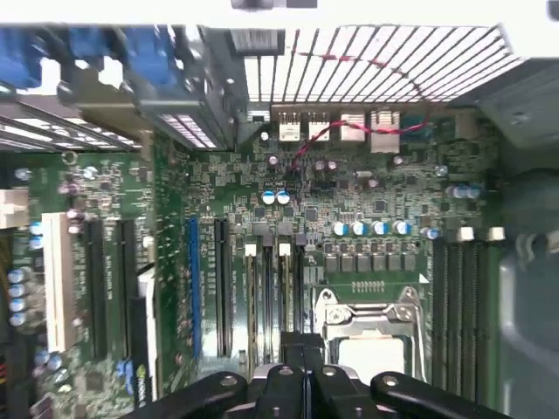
Which of the socket located at (367, 319) and the point at (457, 89) is at the front, depth-wise? -> The point at (457, 89)
What distance separates the point at (215, 133) from the camera? No need to be exact. -> About 169 millimeters
Which one's nearer, the point at (271, 395) or the point at (103, 217)? -> The point at (271, 395)
what is distance of the point at (305, 312) to the camera
No need to be exact. -> About 229 millimeters
